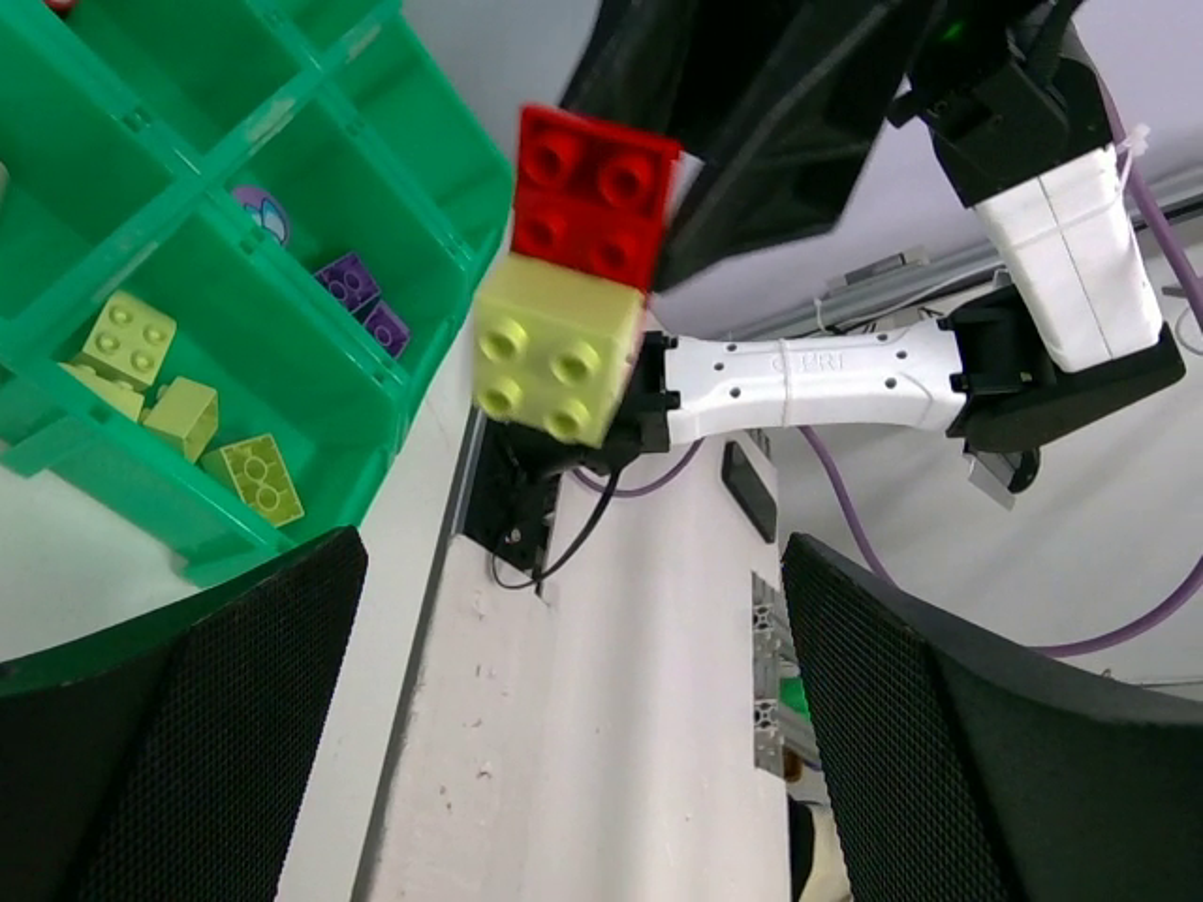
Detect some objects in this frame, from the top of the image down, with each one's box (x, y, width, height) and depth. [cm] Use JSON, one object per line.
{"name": "green plastic bin", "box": [0, 0, 513, 586], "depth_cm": 32.3}
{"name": "purple toy brick", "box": [316, 252, 64, 62], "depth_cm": 45.6}
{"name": "purple toy brick", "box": [365, 303, 45, 56], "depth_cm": 47.6}

